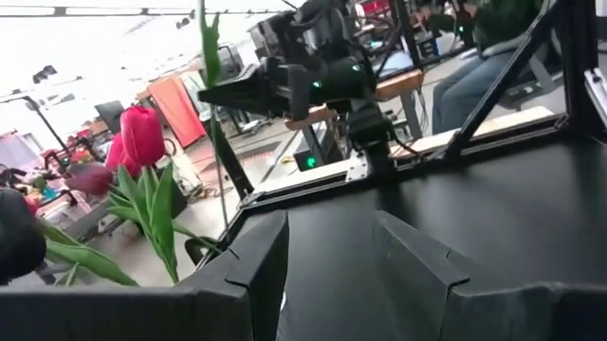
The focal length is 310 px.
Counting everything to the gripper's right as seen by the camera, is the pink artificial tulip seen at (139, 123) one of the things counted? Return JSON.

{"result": "no"}

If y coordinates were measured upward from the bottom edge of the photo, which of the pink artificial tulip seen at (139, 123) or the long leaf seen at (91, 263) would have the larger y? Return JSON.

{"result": "the pink artificial tulip"}

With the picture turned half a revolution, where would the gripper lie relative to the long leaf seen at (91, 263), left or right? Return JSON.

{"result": "left"}

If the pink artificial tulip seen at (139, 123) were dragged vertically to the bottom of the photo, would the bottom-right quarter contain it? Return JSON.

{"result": "no"}

